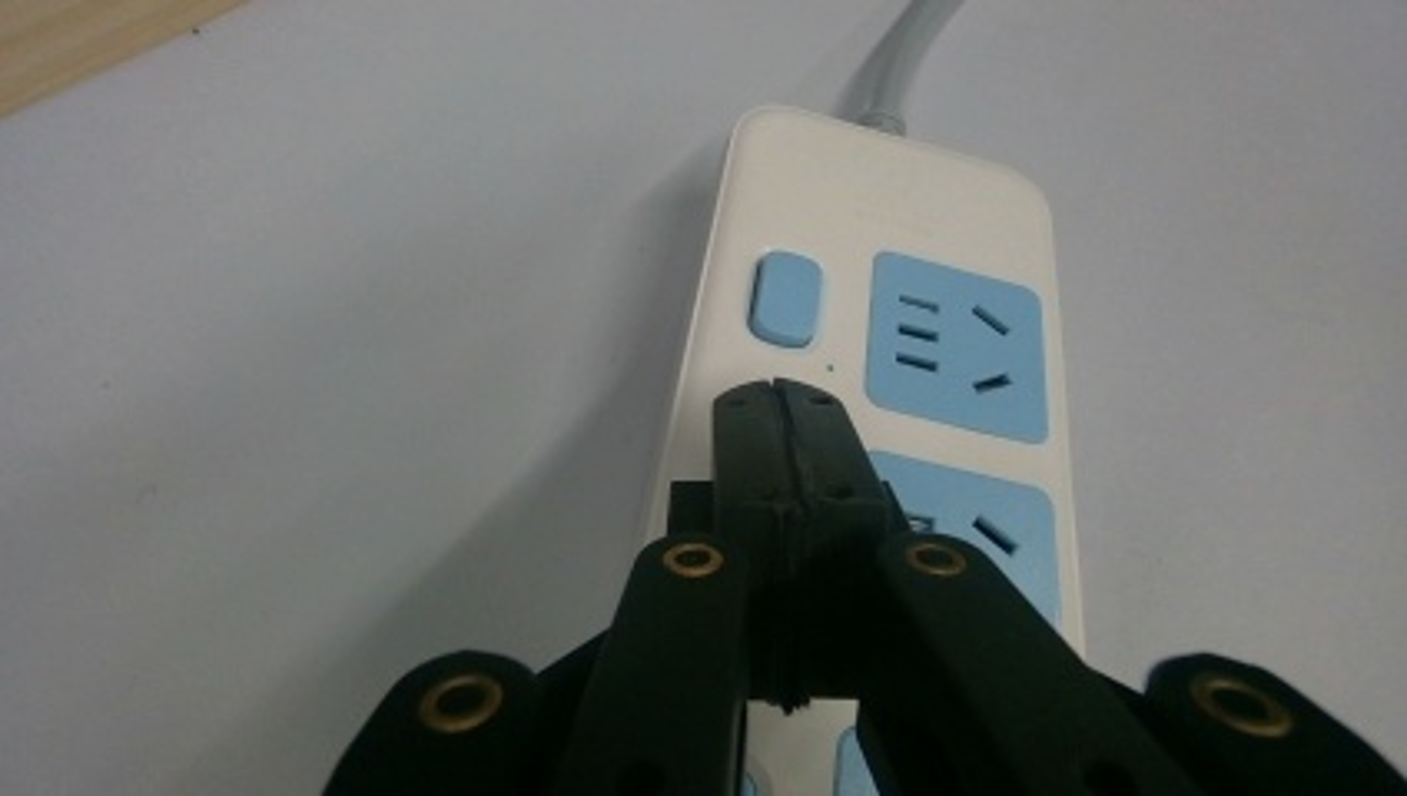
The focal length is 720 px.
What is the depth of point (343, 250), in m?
0.148
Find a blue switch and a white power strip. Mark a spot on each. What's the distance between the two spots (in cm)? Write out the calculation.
Blue switch: at (788, 300), depth ≈ 12.7 cm
White power strip: at (897, 213), depth ≈ 14.2 cm
Gap in the image plane ≈ 3.0 cm
Depth gap = 14.2 - 12.7 = 1.5 cm
Distance = √(gap in the image plane² + depth gap²) = √(3.0² + 1.5²) = 3.4 cm
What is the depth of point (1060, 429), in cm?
12.8
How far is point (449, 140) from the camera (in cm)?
16.5
